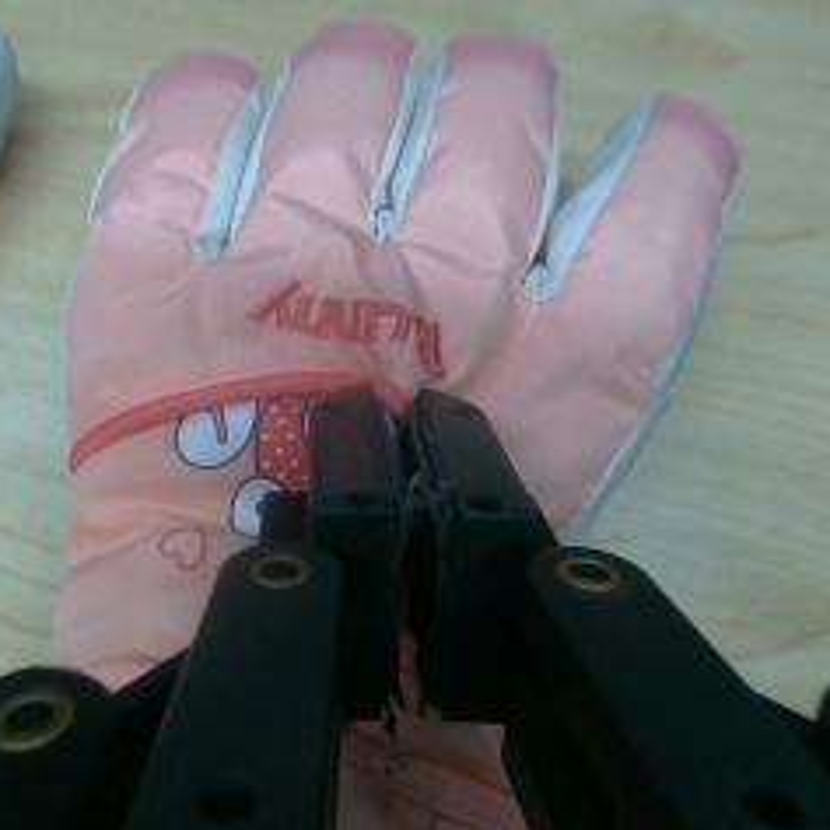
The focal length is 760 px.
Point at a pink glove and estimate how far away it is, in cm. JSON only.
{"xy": [337, 243], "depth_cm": 13.5}
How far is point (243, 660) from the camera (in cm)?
6.0
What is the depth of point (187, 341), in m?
0.131
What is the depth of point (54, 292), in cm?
17.7
